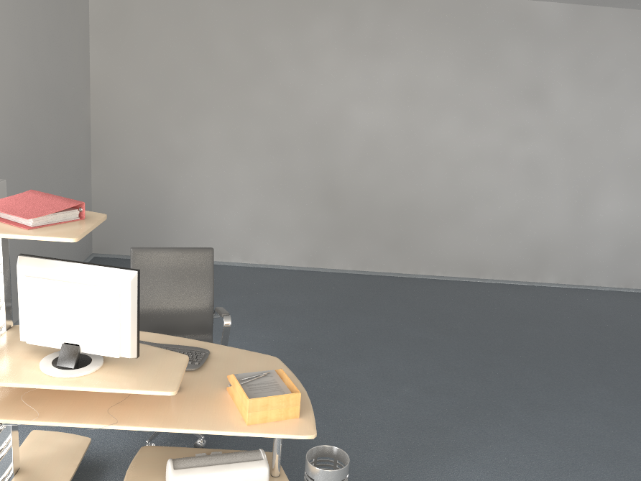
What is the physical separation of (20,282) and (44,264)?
134 millimetres

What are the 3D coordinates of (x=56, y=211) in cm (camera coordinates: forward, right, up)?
(241, -101, 11)

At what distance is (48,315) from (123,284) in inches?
14.2

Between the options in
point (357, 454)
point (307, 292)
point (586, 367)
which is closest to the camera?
point (357, 454)

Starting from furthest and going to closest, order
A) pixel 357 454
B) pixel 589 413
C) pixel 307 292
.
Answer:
pixel 307 292, pixel 589 413, pixel 357 454

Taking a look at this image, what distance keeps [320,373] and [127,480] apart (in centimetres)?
201

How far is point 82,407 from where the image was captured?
2562mm

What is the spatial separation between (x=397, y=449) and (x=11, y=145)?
3.52 meters

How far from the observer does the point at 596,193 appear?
7.03m

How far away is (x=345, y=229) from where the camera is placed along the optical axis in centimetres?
702

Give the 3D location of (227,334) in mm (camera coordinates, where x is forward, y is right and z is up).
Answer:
(3524, -517, -523)

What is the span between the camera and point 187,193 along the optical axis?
6.84 m

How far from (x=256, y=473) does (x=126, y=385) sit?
738mm

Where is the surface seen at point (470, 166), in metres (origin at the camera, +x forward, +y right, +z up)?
(6.90, 1.61, 0.80)

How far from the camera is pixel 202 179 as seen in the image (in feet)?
22.3

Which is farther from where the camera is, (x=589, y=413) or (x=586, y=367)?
(x=586, y=367)

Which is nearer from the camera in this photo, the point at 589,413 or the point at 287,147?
the point at 589,413

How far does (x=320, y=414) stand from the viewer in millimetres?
4091

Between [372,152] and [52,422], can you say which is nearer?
[52,422]

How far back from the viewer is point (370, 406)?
4247 millimetres

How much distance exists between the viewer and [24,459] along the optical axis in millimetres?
3158

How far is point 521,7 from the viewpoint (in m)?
6.51

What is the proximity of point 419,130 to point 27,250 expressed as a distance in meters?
4.00
